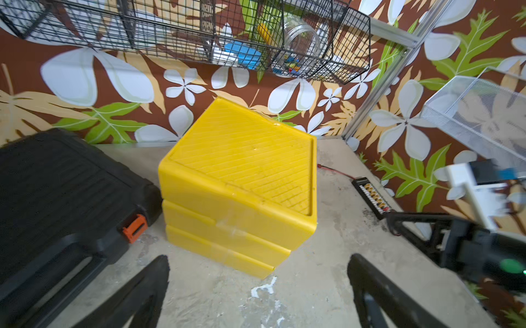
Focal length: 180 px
<question>Is the gripper to the left of the black tool case located at <79, 206> in the image? Yes or no?</question>
<answer>no</answer>
<question>distance from fingertips to the orange latch located at <137, 227> in mm?</question>
<answer>319</answer>
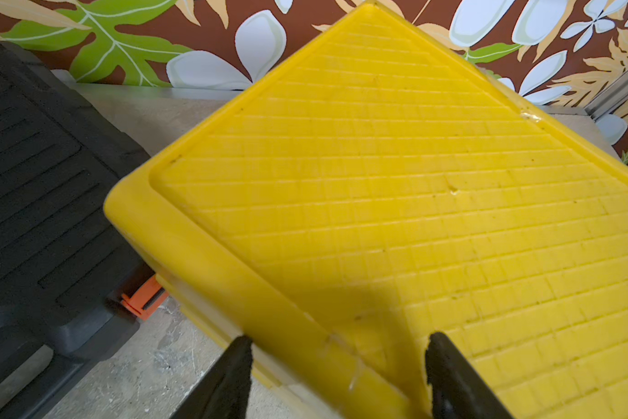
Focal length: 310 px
<question>Is the gripper to the left of the black tool case located at <23, 266> in the image? Yes or no?</question>
<answer>no</answer>
